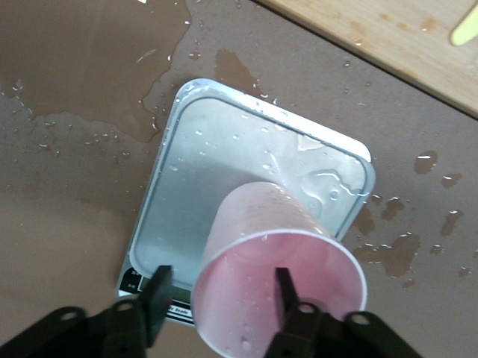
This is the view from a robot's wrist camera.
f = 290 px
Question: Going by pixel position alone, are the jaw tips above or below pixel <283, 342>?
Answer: The jaw tips appear above pixel <283, 342> in the image.

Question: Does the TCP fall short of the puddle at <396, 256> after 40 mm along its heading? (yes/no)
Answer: Yes.

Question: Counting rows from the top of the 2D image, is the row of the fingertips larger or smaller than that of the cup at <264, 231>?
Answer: The row number is larger for the fingertips.

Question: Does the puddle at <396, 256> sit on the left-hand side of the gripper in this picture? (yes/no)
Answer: No.

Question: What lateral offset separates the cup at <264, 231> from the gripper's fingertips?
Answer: 0.020 m to the right or so.

